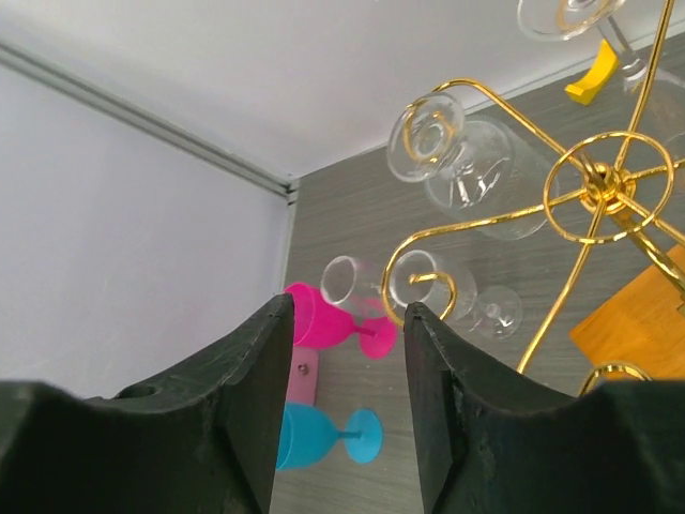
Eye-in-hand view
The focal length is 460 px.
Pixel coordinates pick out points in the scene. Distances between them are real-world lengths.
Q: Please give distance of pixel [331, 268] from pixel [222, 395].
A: It comes to 48.3 cm.
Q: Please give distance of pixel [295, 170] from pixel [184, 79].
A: It comes to 30.1 cm.
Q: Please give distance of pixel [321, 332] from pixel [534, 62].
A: It comes to 46.3 cm.
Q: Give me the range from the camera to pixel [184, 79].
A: Its depth is about 73.6 cm.
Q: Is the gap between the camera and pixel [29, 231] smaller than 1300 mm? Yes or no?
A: Yes.
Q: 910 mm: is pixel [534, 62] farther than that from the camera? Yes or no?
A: No.
